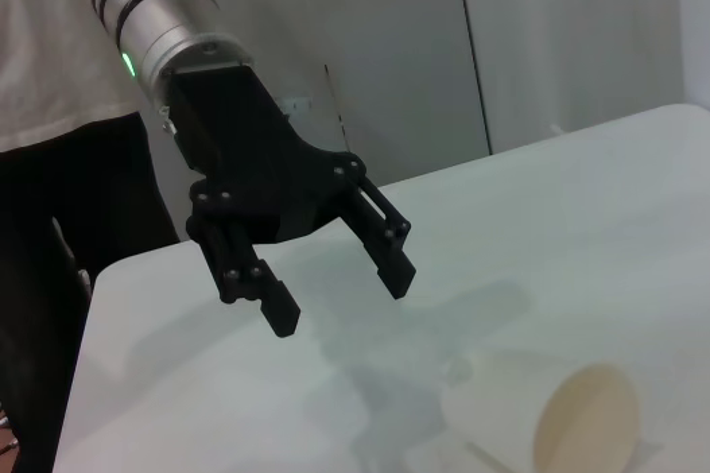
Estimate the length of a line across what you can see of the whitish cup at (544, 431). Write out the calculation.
Physical size ≈ 11.1 cm
Endpoints: (445, 416), (635, 445)
Apparent size = √((635 − 445)² + (445 − 416)²) = 192 px
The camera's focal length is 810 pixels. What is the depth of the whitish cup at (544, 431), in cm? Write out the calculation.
Depth = focal length × physical size ÷ apparent size = 810 × 11.1 ÷ 192 = 46.8 cm
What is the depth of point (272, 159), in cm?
37.7
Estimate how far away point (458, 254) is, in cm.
65.8
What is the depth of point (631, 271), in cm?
58.7
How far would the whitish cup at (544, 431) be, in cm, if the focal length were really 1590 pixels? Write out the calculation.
Depth = focal length × physical size ÷ apparent size = 1590 × 11.1 ÷ 192 = 91.9 cm
